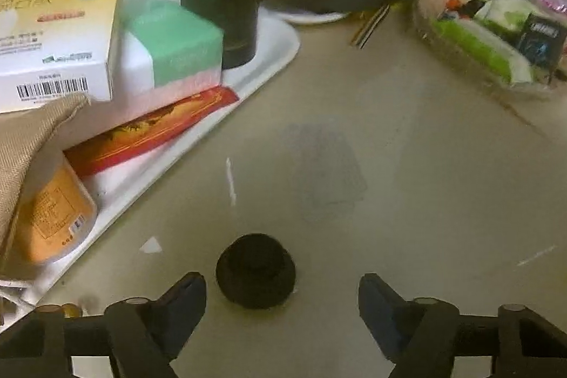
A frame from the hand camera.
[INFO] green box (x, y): 173,45
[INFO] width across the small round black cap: 3.9 centimetres
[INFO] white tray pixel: 270,67
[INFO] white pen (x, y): not in the image
